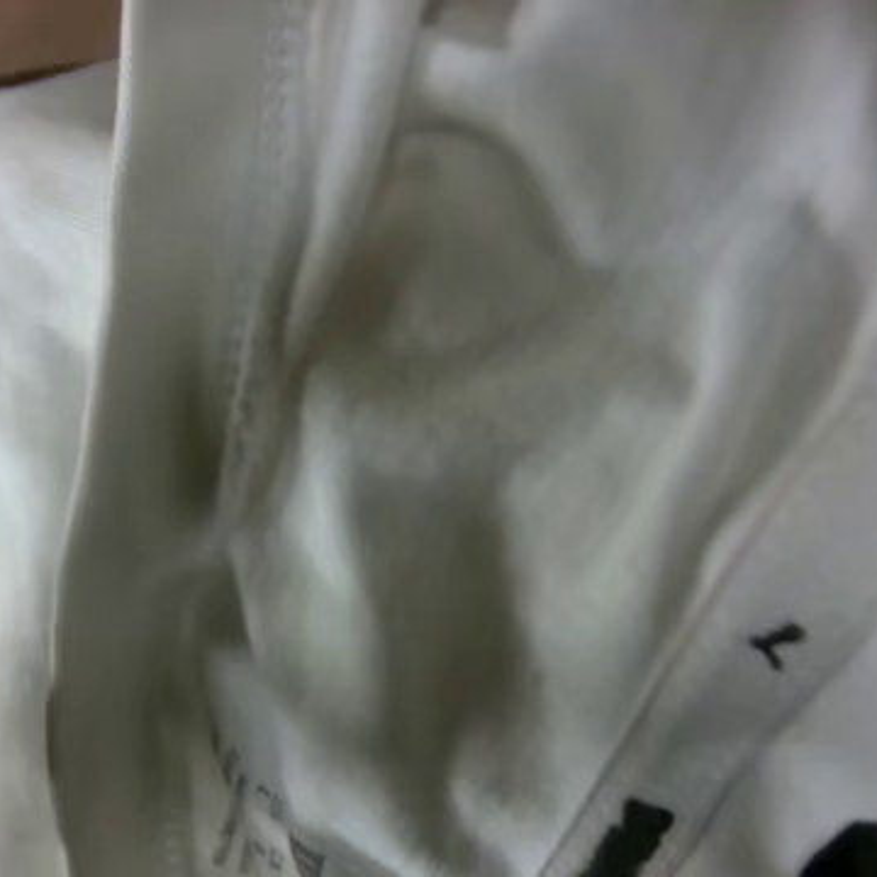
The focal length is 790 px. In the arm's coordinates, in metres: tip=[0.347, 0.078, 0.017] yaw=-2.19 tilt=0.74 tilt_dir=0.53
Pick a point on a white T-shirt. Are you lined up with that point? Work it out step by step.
White T-shirt: pixel (524, 352)
Spot straight below the gripper: (450, 669)
Error right in the image: about 0.007 m
Error up in the image: about 0.044 m
Image right, in the arm's axes = (cos(yaw), sin(yaw)) = (cos(-2.19), sin(-2.19)) = (-0.580, -0.814)
Image up, in the arm's axes = (-sin(yaw), cos(yaw)) = (0.814, -0.580)
Move = error right * image right + error up * image up = 0.007 * (-0.580, -0.814) + 0.044 * (0.814, -0.580) = (0.032, -0.031) m
Goal = tip + move = (0.347, 0.078) + (0.032, -0.031) = (0.379, 0.047) m
Distance to move = sqrt(0.032^2 + (-0.031)^2) = 0.045 m
Lined up (within 0.02 m)? 0.045 >= 0.02, so no
